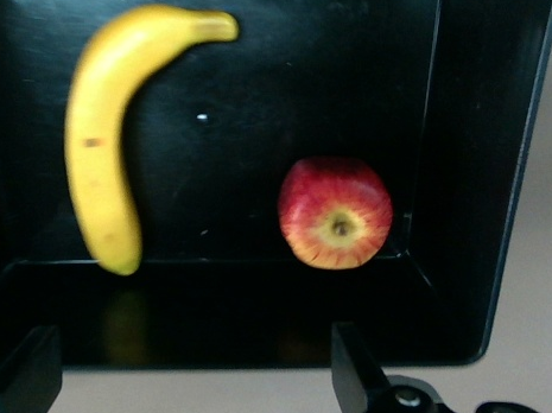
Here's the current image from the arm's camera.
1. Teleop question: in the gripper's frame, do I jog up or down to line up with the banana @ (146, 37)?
In the end effector's frame, the vertical direction toward the banana @ (146, 37) is up.
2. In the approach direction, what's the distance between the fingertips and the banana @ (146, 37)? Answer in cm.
Estimated 11 centimetres.
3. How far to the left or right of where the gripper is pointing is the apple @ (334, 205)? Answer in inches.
Roughly 3 inches to the right for the apple @ (334, 205).
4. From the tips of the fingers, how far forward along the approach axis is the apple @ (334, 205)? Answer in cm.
Roughly 11 centimetres.
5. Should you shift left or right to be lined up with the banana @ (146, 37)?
Left, that's it.
